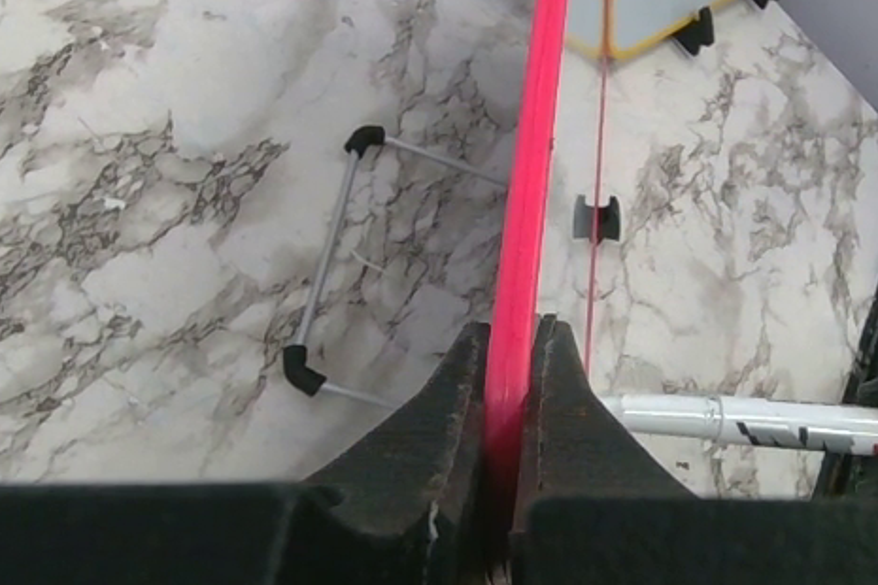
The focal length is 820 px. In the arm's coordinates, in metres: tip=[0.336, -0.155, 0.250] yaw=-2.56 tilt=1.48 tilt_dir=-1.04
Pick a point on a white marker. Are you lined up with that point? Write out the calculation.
White marker: pixel (742, 421)
Where the gripper would land if it went straight down: (218, 579)
Gap right in the picture ≈ 0.053 m
Gap up in the picture ≈ -0.006 m, ignoring height (the point only appears above the landing spot because of the viewpoint)
Picture right, in the arm's axes = (cos(yaw), sin(yaw)) = (cos(-2.56), sin(-2.56)) = (-0.836, -0.549)
Picture up, in the arm's axes = (-sin(yaw), cos(yaw)) = (0.549, -0.836)
Move = gap right · picture right + gap up · picture up = 0.053 · (-0.836, -0.549) + (-0.006) · (0.549, -0.836) = (-0.048, -0.024) m
Target = tip + move = (0.336, -0.155) + (-0.048, -0.024) = (0.288, -0.179) m
Distance to move = √((-0.048)² + (-0.024)²) = 0.054 m
Lined up (within 0.02 m)? 0.054 ≥ 0.02, so no
